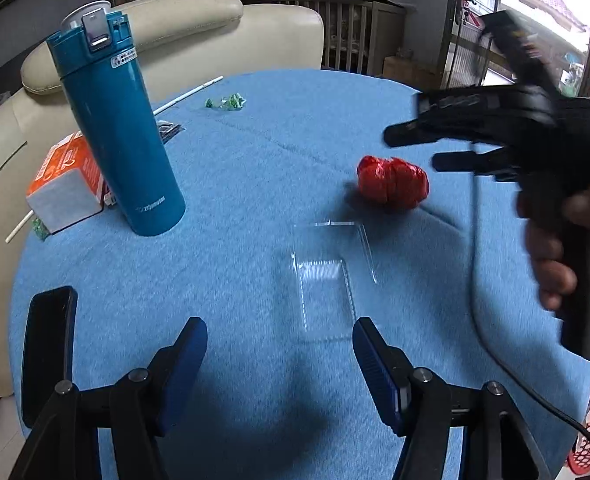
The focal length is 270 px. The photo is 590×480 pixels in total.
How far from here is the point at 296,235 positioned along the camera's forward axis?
244 millimetres

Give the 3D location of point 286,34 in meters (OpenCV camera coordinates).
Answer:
(-0.015, -0.602, 0.618)

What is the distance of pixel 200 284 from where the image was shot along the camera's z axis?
8.29 inches

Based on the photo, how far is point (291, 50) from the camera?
2.198ft

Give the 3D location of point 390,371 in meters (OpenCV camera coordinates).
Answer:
(0.032, 0.043, 0.077)

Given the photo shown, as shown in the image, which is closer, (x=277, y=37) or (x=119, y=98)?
(x=119, y=98)

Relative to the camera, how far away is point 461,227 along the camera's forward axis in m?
0.26

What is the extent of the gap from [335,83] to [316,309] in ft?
1.64

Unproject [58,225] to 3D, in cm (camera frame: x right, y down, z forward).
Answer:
(-29.3, -2.2, 23.9)

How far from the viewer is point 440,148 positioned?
0.36m

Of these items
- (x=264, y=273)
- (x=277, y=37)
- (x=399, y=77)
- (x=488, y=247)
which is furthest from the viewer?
(x=399, y=77)

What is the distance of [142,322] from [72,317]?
0.08m

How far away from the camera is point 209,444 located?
0.439ft

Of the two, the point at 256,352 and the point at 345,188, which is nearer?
the point at 256,352

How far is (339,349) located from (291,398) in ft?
0.16

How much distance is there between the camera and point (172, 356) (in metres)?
0.08

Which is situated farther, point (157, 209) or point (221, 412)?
point (157, 209)

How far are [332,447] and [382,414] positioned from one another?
100mm

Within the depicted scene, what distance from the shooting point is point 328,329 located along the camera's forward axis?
0.19m

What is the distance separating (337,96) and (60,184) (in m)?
0.47

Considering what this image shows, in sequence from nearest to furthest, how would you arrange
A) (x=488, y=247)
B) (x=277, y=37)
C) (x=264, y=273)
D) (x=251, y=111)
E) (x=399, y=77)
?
(x=264, y=273)
(x=488, y=247)
(x=251, y=111)
(x=277, y=37)
(x=399, y=77)

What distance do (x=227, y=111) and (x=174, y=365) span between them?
0.43m

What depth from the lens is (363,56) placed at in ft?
5.22
